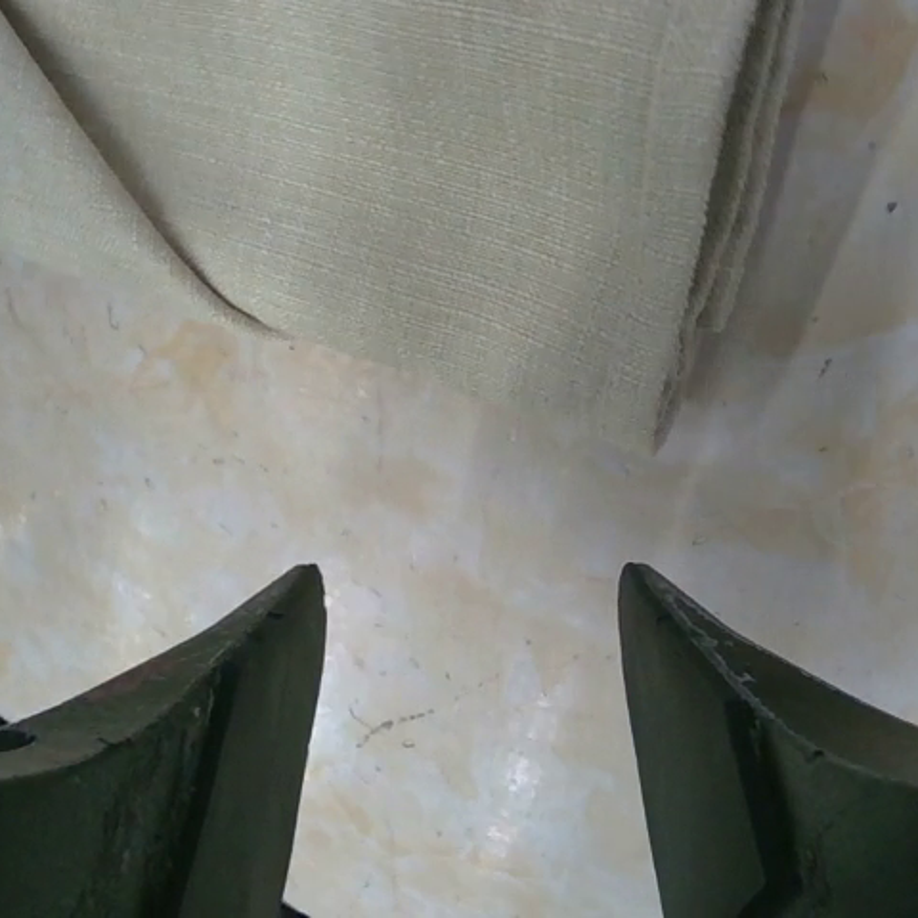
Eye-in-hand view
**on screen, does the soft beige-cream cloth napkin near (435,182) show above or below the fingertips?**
Above.

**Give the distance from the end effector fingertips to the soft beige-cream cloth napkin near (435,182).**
75 mm.

